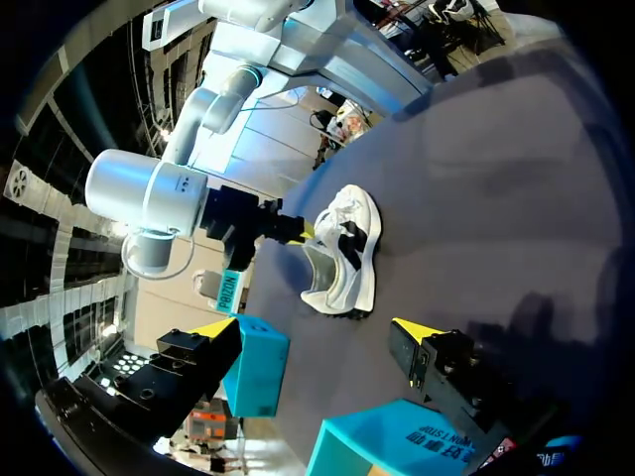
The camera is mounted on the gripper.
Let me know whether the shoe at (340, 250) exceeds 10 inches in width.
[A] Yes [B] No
[B]

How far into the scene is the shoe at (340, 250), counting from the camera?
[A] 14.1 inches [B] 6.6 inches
[A]

